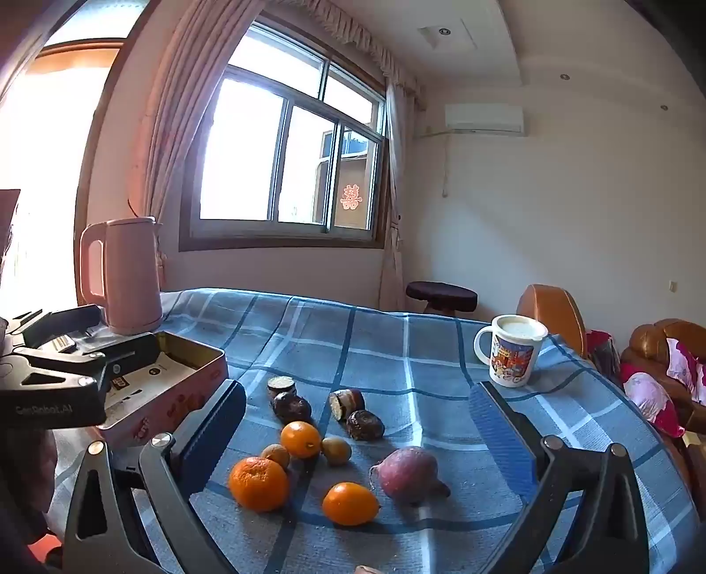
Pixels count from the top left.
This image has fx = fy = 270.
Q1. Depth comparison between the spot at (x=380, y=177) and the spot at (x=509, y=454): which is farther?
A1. the spot at (x=380, y=177)

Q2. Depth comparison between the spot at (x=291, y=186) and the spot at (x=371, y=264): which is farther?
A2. the spot at (x=371, y=264)

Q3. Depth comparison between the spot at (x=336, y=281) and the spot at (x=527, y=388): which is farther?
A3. the spot at (x=336, y=281)

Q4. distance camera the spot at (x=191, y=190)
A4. approximately 104 cm

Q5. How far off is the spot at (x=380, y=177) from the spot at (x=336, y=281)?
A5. approximately 109 cm

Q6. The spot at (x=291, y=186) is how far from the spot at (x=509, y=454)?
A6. approximately 186 cm

